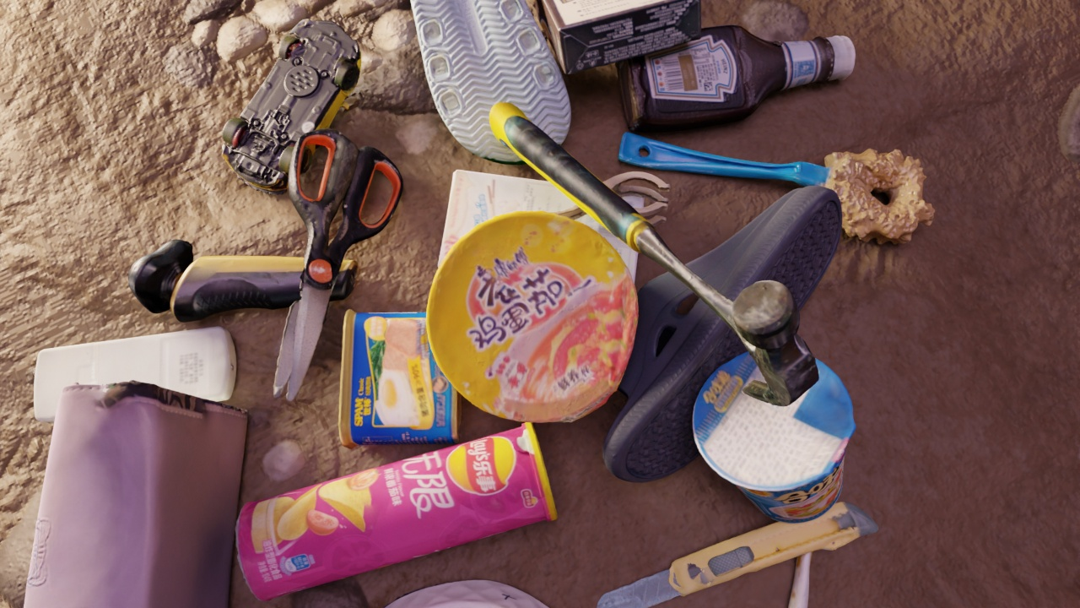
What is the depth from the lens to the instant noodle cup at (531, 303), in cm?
54.8
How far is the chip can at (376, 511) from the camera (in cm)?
54.5
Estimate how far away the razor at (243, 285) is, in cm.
60.6
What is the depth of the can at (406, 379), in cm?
57.9
